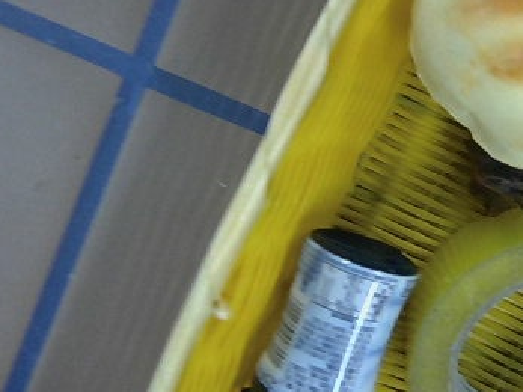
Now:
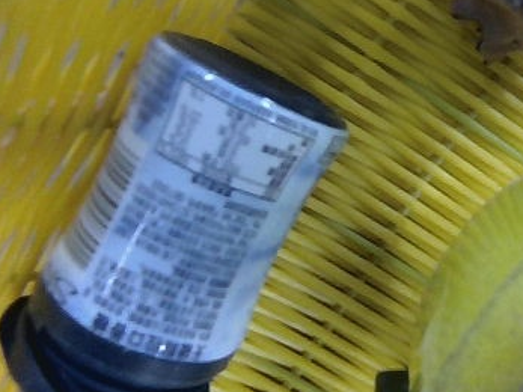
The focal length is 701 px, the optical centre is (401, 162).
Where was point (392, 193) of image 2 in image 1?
hidden
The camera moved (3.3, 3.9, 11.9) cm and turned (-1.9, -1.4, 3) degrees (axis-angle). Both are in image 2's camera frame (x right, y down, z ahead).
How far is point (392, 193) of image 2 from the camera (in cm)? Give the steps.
Same point in image 1: hidden, so can't triangulate
Estimated depth: about 20.2 cm
